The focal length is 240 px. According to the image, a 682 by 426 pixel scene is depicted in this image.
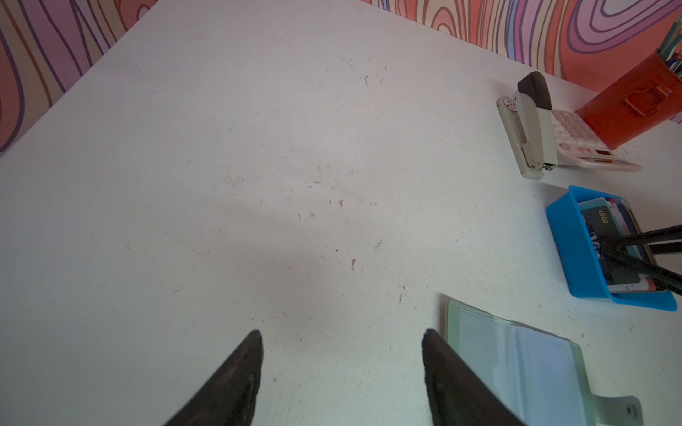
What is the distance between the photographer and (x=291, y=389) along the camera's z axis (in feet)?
0.615

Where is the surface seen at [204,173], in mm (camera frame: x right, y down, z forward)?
(-143, -35, 244)

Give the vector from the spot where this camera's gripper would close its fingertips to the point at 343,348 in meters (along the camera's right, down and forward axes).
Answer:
(0.001, 0.062, 0.113)

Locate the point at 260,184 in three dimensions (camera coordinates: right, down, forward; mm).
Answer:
(-88, -25, 253)

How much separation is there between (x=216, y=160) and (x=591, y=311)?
45.5 cm

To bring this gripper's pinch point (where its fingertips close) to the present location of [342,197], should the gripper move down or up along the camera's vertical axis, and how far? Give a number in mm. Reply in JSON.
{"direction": "up", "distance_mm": 63}

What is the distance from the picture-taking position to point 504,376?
0.734ft

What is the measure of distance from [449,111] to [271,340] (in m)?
0.377

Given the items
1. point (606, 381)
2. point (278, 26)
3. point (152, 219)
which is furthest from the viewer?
point (278, 26)

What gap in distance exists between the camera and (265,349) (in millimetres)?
195

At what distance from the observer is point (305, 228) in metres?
0.244

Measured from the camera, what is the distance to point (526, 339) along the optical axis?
9.53 inches

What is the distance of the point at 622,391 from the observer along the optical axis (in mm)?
245

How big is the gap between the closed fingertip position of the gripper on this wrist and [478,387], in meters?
0.048

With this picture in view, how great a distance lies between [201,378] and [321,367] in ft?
0.298

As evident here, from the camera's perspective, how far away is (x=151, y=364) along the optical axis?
176 millimetres

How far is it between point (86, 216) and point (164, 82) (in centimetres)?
16.3

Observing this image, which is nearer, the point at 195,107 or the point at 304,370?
the point at 304,370

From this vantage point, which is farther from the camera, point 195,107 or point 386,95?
point 386,95

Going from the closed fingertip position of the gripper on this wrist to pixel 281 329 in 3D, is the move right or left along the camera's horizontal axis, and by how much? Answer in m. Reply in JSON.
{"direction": "left", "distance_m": 0.052}

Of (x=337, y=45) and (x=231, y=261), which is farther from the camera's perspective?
(x=337, y=45)

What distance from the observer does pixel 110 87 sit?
0.261 metres

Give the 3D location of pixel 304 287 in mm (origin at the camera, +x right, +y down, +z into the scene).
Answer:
(-36, 67, 220)

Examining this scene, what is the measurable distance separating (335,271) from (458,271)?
0.451ft

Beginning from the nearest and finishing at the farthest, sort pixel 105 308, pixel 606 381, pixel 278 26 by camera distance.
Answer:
pixel 105 308 → pixel 606 381 → pixel 278 26

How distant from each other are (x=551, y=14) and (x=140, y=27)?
686 mm

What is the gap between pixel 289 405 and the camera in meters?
0.183
